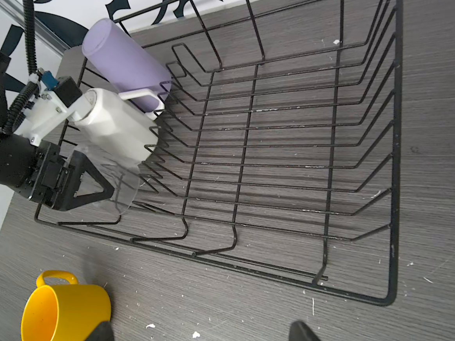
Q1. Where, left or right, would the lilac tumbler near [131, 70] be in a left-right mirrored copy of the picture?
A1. right

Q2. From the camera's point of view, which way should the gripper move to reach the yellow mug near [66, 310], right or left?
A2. left

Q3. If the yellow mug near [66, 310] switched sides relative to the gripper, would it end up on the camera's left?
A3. no

